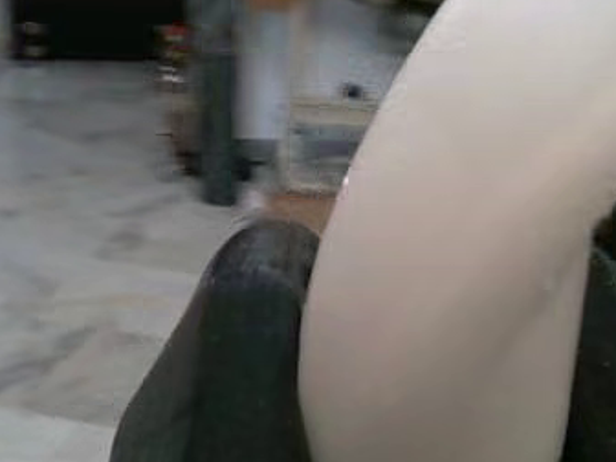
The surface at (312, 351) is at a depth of 6 cm.
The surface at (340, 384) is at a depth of 6 cm.
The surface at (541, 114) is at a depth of 6 cm.
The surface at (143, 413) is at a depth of 6 cm.
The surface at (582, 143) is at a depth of 6 cm.
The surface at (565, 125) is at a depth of 6 cm.
